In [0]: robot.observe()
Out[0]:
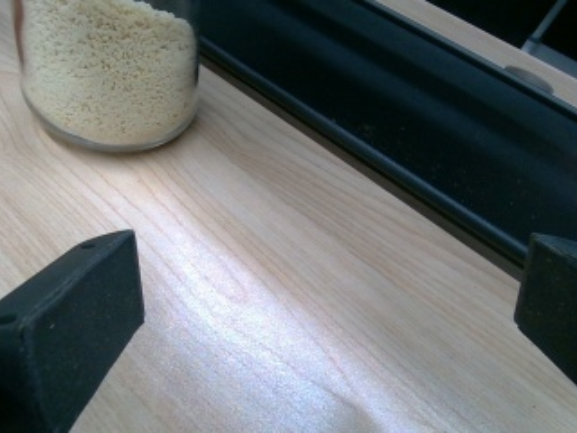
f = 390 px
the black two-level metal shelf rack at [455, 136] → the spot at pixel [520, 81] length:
11 centimetres
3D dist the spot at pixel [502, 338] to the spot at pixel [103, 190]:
14 centimetres
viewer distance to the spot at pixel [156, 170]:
14 centimetres
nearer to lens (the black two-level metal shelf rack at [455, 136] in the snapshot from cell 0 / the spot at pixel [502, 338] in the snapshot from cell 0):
the spot at pixel [502, 338] in the snapshot from cell 0
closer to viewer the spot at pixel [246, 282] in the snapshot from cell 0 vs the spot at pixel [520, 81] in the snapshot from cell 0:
the spot at pixel [246, 282] in the snapshot from cell 0
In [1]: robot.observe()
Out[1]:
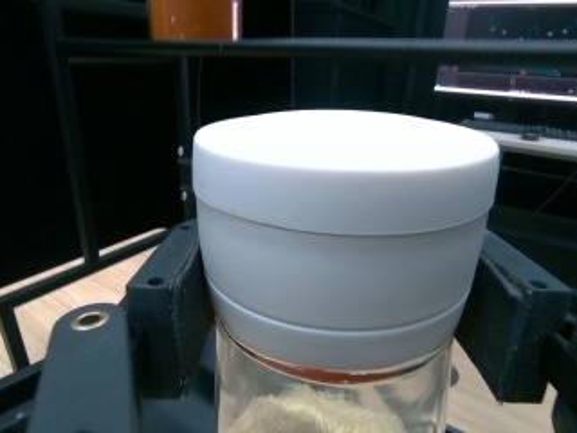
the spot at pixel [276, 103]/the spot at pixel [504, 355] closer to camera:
the spot at pixel [504, 355]
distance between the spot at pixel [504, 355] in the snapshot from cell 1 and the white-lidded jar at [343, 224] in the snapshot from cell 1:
4 centimetres
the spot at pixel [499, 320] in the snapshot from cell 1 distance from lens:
7 centimetres
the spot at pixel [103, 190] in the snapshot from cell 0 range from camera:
13 centimetres
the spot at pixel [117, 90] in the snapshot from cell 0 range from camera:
12 centimetres
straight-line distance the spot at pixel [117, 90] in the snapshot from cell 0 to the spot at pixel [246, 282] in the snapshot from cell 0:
7 centimetres
